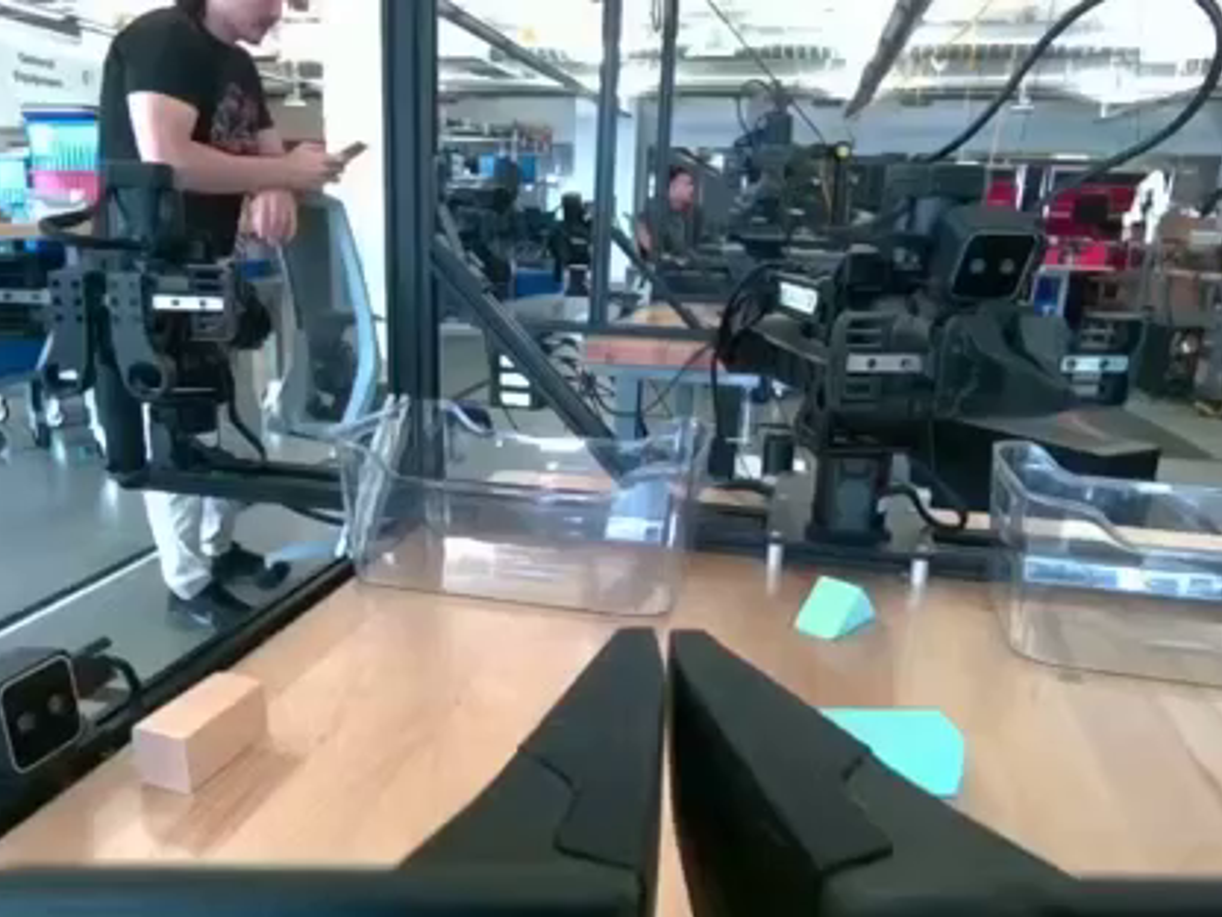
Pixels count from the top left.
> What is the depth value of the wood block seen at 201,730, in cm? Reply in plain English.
Its depth is about 44.7 centimeters.
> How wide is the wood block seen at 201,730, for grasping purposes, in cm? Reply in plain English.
That'd be about 3.8 centimeters.
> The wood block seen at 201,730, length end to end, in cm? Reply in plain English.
6.8 centimeters or so.
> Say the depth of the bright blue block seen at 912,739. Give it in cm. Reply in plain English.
It's 45.4 centimeters away.
